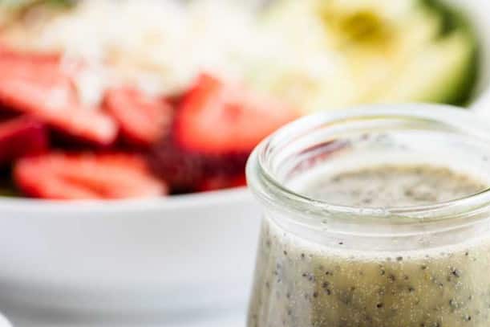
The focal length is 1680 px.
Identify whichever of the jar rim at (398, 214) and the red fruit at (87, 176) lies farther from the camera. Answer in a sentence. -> Seen from the camera, of the jar rim at (398, 214) and the red fruit at (87, 176) the further one is the red fruit.
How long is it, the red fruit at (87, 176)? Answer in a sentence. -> Along its longest axis, the red fruit at (87, 176) measures 4.7 cm.
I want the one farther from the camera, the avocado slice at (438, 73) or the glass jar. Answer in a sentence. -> Depth comparison of the avocado slice at (438, 73) and the glass jar: the farther is the avocado slice.
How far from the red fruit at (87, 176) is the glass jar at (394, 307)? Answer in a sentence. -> The red fruit at (87, 176) lies at a distance from the glass jar at (394, 307) of about 17.0 cm.
